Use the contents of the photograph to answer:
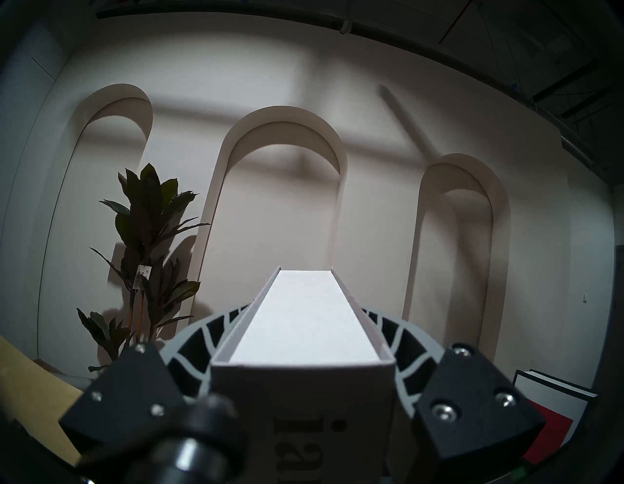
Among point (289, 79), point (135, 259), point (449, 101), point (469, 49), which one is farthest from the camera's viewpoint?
point (469, 49)

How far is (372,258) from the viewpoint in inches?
56.00

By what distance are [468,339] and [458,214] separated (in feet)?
3.106

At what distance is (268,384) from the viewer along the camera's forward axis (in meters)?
0.060

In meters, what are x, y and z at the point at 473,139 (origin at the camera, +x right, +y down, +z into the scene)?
(1.249, -0.754, 1.599)

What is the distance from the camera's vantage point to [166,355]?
2.76 inches

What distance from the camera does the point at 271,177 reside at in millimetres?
1614

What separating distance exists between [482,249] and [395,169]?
0.978 metres

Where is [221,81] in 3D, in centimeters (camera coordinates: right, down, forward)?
(-56.7, -106.1, 146.0)

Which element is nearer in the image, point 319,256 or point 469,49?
point 319,256

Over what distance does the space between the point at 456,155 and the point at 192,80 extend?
191.5 cm

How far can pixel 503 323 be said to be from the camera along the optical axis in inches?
57.12

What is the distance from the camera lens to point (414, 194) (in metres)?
1.495

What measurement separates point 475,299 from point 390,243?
35.38 inches

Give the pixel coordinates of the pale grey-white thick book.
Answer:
(303, 323)

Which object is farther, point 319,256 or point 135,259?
point 319,256

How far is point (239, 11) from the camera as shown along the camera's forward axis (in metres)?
1.571

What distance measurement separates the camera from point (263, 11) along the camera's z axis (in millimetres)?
1579
